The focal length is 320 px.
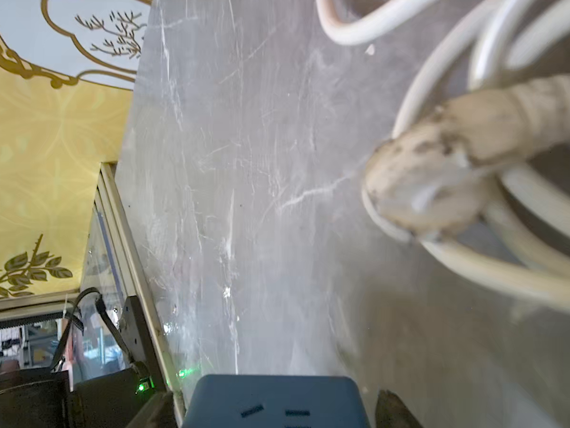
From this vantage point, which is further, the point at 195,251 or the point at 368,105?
the point at 195,251

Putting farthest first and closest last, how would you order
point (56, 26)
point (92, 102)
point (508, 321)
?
point (92, 102), point (56, 26), point (508, 321)

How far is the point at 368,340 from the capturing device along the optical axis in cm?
13.8

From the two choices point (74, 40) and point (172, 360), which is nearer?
point (172, 360)

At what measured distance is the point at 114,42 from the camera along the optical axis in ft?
1.18

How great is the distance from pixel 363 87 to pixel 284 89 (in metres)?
0.05

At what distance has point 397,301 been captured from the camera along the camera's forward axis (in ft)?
0.42

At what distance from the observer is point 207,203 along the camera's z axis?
238 millimetres

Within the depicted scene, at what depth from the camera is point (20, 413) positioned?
20.8cm

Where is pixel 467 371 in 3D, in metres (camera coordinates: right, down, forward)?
(0.062, 0.050, 0.111)

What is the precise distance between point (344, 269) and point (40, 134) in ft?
1.40

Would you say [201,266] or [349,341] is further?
[201,266]

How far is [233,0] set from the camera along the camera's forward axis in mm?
213

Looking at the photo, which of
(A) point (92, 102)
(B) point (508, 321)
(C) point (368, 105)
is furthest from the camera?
(A) point (92, 102)

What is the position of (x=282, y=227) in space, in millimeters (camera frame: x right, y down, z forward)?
(-1, 7, 177)

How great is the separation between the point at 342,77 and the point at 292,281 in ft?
0.32

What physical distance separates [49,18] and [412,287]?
1.339 ft

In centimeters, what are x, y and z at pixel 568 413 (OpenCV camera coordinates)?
(7.9, 5.2, 9.2)

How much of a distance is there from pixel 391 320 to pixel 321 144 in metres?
0.08

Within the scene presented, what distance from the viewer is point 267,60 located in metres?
0.19

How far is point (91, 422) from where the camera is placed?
0.25 m

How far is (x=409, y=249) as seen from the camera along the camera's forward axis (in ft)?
0.41

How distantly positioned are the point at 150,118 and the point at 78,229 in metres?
0.30
